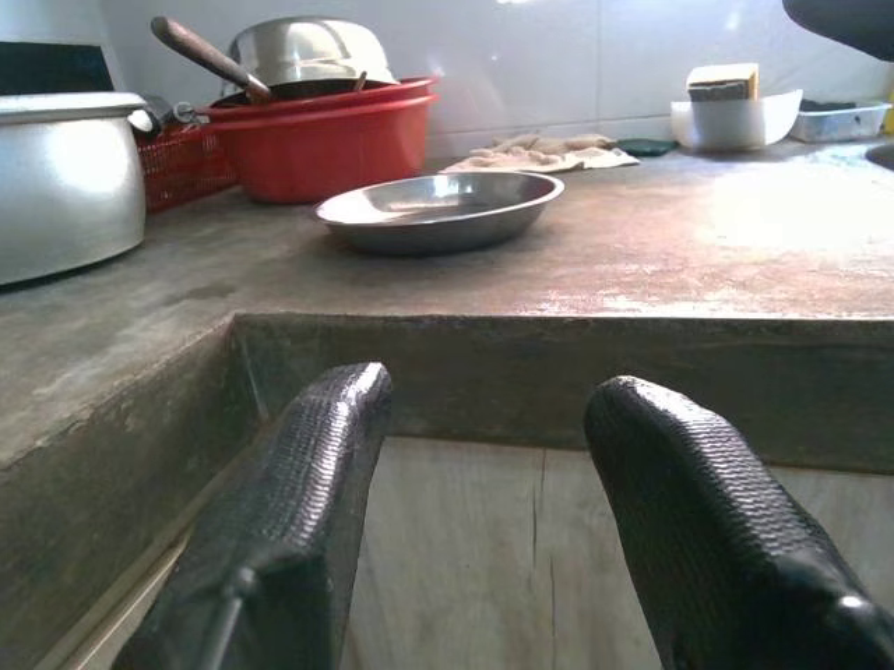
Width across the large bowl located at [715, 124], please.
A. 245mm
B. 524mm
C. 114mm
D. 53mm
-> D.
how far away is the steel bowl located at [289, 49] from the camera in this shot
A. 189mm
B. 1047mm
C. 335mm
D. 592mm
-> D.
